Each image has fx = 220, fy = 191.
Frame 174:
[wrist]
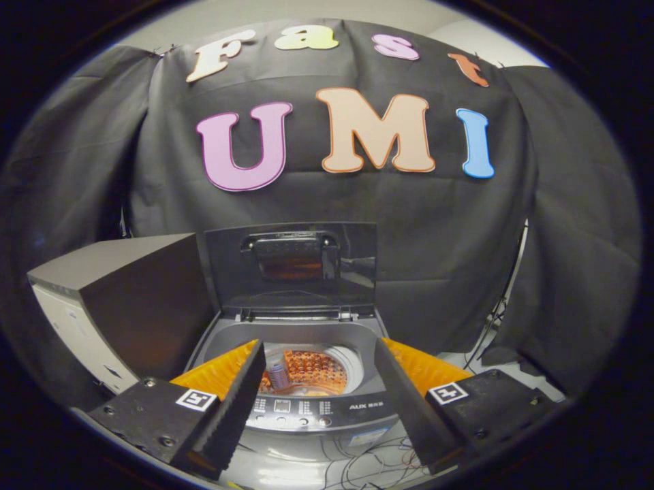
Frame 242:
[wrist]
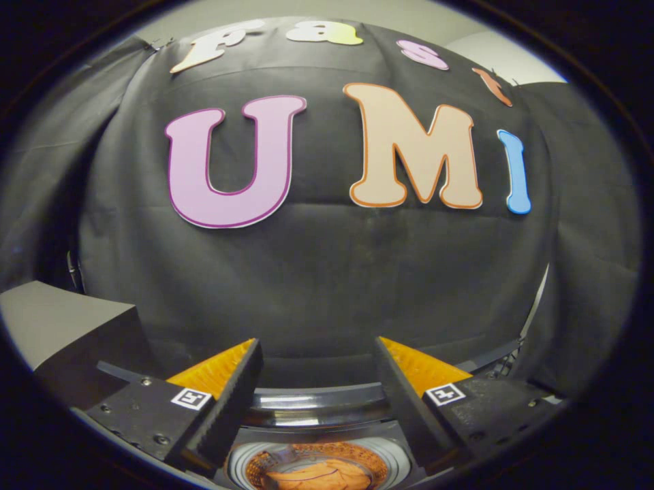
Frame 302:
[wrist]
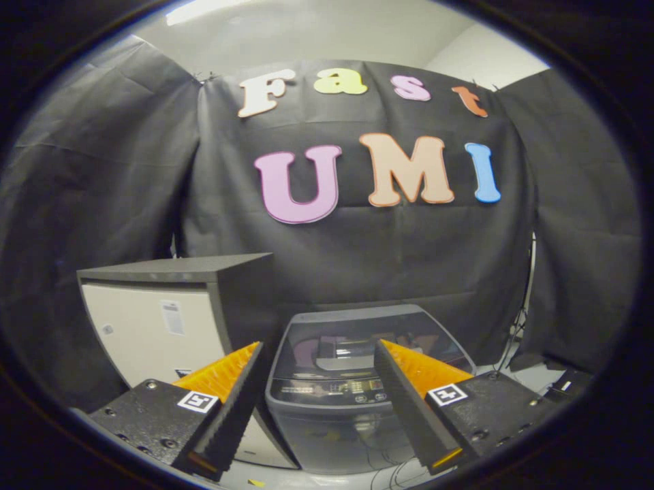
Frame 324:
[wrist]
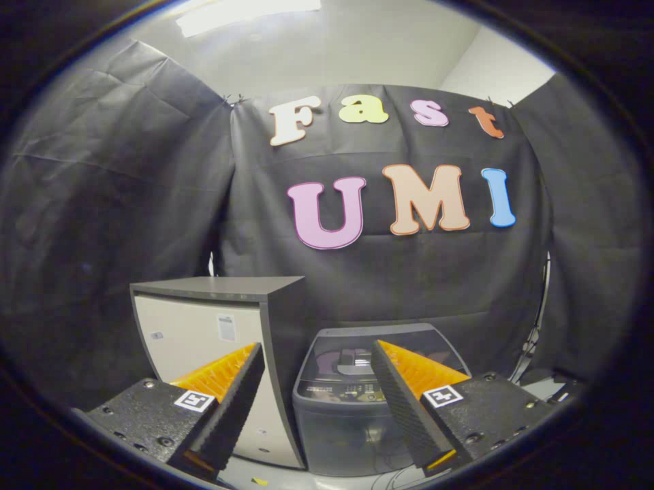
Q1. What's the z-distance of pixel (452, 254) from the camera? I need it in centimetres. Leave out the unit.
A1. 66.6

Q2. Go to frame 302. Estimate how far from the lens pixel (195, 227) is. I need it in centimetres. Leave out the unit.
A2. 61.5

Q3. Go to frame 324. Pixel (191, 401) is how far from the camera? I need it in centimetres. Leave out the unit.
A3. 5.4

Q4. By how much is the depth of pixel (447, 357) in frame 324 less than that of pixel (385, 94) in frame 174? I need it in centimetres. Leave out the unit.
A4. 9.1

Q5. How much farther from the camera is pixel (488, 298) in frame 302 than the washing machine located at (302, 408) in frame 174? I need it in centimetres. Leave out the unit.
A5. 40.2

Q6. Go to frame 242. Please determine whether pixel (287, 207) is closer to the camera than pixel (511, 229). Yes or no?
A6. yes

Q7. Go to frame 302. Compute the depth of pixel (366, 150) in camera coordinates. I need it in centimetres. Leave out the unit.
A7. 60.8

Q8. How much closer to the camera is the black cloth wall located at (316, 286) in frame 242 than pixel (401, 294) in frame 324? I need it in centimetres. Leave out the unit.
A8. 34.8

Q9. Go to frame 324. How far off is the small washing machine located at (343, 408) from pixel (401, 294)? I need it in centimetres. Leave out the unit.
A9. 45.4

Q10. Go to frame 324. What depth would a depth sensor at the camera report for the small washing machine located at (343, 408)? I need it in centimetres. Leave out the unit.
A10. 30.6

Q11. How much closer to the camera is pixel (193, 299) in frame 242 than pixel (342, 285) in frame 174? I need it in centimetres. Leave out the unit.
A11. 15.0

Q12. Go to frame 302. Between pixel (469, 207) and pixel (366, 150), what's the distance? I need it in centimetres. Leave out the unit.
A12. 39.4

